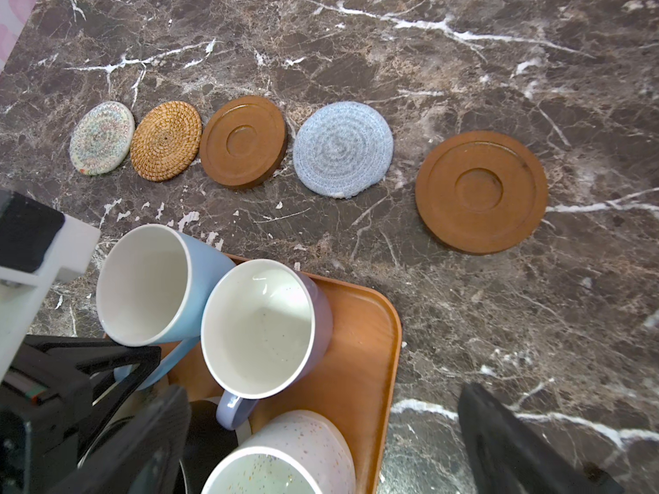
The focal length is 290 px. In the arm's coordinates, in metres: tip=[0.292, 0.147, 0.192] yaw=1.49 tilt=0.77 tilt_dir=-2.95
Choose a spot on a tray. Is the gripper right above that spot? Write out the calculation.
Tray: at (362, 325)
Spot straight below the gripper: (370, 349)
Error right in the picture ≈ -0.006 m
Error up in the picture ≈ 0.020 m
Picture right, in the arm's axes = (cos(yaw), sin(yaw)) = (cos(1.49), sin(1.49)) = (0.081, 0.997)
Picture up, in the arm's axes = (-sin(yaw), cos(yaw)) = (-0.997, 0.081)
Move = error right × picture right + error up × picture up = -0.006 × (0.081, 0.997) + 0.020 × (-0.997, 0.081) = (-0.020, -0.004) m
New position = tip + move = (0.292, 0.147) + (-0.020, -0.004) = (0.272, 0.143) m
Length of the move = √((-0.020)² + (-0.004)²) = 0.02040 m
Lined up (within 0.02 m)? 0.02040 ≥ 0.02, so no
